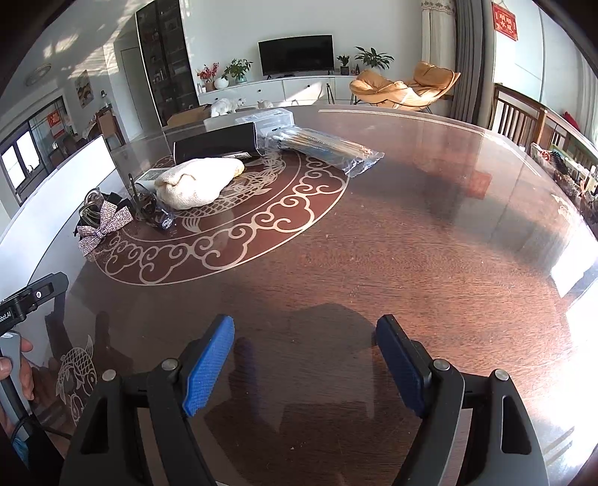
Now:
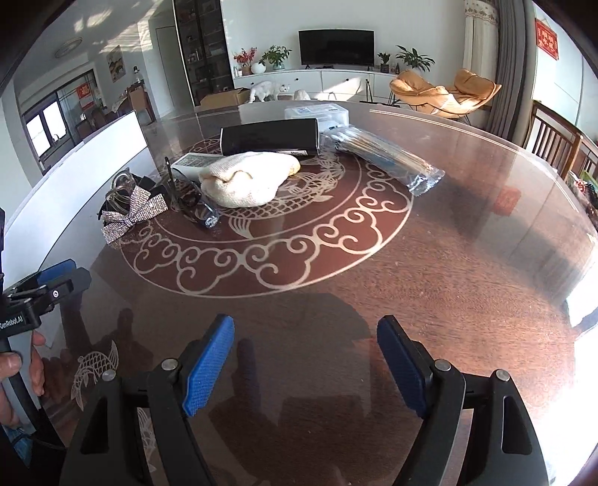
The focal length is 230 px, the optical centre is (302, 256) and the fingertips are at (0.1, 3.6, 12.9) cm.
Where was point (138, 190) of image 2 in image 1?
[107, 204]
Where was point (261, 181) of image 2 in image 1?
[205, 182]
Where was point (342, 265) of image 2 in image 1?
[275, 243]
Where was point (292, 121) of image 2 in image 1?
[233, 127]
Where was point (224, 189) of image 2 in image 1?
[173, 192]
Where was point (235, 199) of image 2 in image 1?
[183, 199]
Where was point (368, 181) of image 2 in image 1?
[306, 171]
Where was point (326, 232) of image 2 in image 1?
[263, 218]
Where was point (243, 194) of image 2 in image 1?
[189, 194]
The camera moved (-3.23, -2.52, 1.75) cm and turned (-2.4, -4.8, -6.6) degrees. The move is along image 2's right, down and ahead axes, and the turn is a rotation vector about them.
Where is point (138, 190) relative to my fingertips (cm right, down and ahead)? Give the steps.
Match in image 1: (107, 204)
Lens distortion: too large to triangulate
Estimated depth ≈ 19.1 cm
Right of the camera ≈ -17.4 cm
Down from the camera ≈ -7.0 cm
Offset = (right, down, depth) - fingertips = (-17.4, -7.0, 19.1) - (0.1, 3.6, 12.9) = (-17.5, -10.6, 6.2) cm
Would the fingertips close on that exact spot? no
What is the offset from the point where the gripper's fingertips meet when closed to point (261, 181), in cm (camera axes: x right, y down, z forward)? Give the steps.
Match in image 1: (205, 182)
Lens distortion: too large to triangulate
Estimated depth ≈ 17.3 cm
Right of the camera ≈ -3.2 cm
Down from the camera ≈ -5.9 cm
Offset = (right, down, depth) - fingertips = (-3.2, -5.9, 17.3) - (0.1, 3.6, 12.9) = (-3.3, -9.5, 4.4) cm
Would the fingertips close on that exact spot? no
